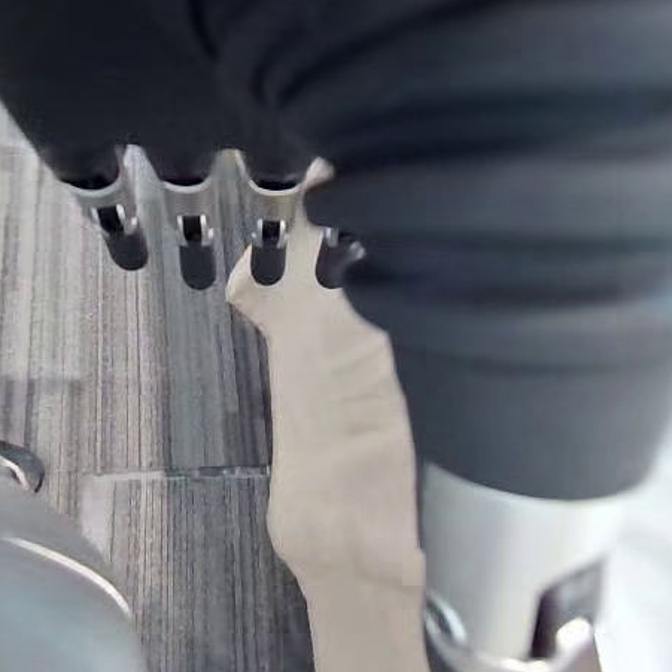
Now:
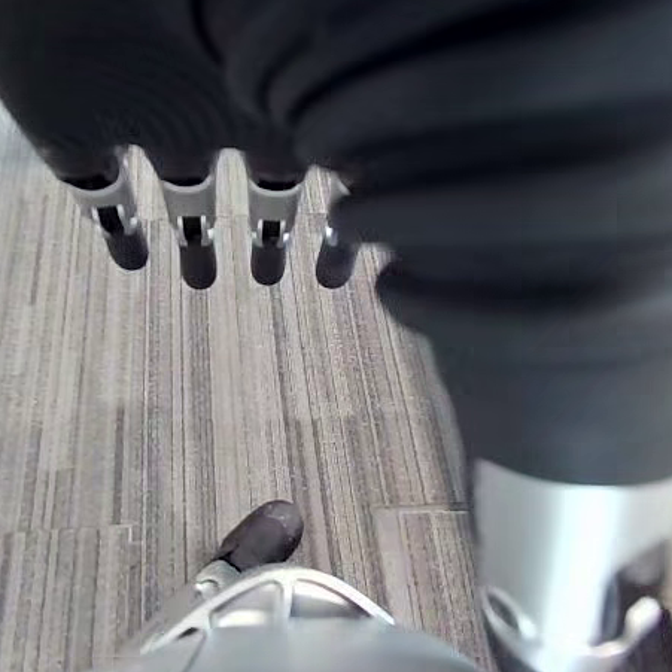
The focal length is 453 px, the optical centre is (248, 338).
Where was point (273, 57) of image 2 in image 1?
on the gripper
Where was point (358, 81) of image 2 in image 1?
on the gripper
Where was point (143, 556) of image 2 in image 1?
out of view
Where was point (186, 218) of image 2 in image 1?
on the gripper
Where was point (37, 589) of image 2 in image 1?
out of view
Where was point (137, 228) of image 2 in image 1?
on the gripper
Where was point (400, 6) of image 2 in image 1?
on the gripper
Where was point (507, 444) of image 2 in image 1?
on the gripper
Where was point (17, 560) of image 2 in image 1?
out of view
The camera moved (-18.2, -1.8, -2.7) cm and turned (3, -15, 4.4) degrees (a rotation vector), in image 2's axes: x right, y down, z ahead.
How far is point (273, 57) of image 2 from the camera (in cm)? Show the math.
Same point in image 1: it moves with the camera, so can't triangulate
Depth by eye ≈ 5.0 cm
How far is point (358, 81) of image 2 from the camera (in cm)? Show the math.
Same point in image 1: it moves with the camera, so can't triangulate
Depth by eye ≈ 4.8 cm
